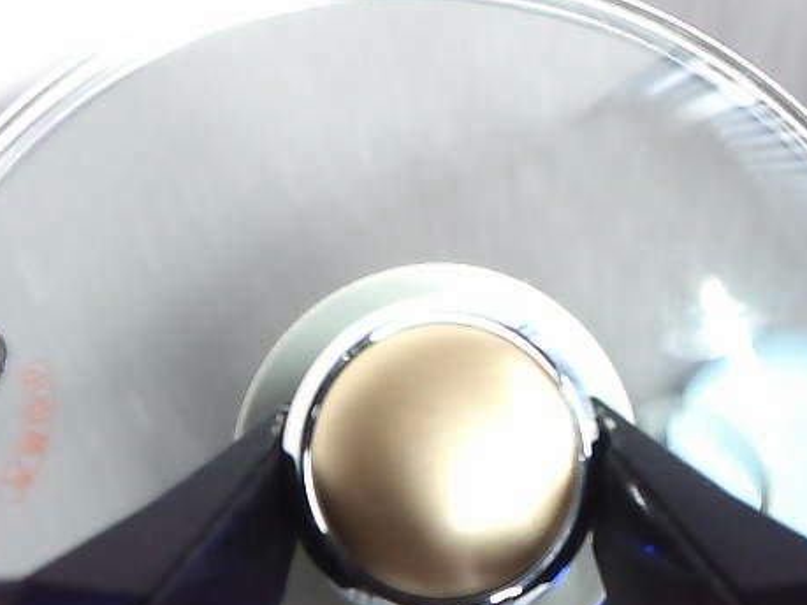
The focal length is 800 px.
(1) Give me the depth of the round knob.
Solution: Approximately 3.9 in
